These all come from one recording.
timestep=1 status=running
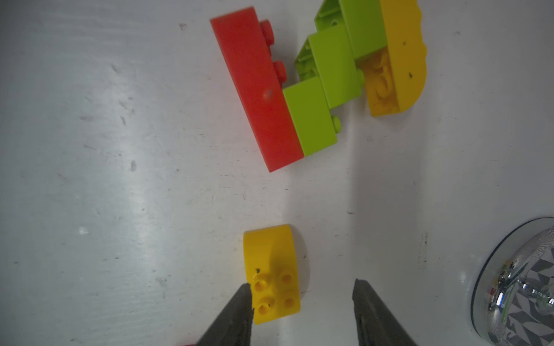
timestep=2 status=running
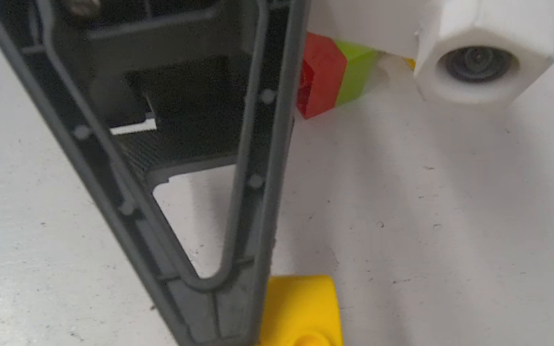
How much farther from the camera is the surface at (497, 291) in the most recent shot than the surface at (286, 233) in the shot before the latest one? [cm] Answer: 9.3 centimetres
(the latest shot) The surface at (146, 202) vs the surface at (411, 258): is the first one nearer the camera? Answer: Yes
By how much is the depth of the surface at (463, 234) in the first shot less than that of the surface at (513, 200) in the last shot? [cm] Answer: 7.0 centimetres
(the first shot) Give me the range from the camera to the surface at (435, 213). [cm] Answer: 17.5 centimetres
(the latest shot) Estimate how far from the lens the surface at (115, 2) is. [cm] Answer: 8.8 centimetres
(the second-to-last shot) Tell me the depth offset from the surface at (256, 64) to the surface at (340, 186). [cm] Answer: 5.8 centimetres
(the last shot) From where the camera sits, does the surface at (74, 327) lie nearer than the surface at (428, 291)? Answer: Yes
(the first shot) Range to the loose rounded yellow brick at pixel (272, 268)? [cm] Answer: 12.3 centimetres
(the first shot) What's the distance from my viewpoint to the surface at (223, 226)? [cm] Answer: 13.1 centimetres
